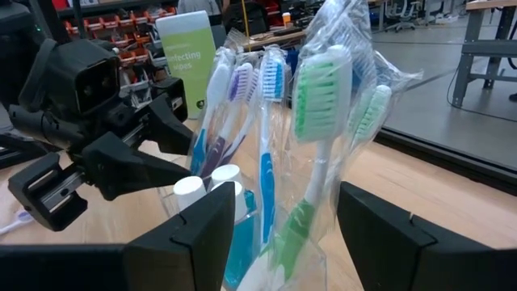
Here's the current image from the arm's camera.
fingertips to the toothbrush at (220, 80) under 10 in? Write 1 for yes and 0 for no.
1
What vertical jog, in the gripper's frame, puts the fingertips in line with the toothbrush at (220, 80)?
up by 1.3 in
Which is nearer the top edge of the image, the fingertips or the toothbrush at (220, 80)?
the toothbrush at (220, 80)
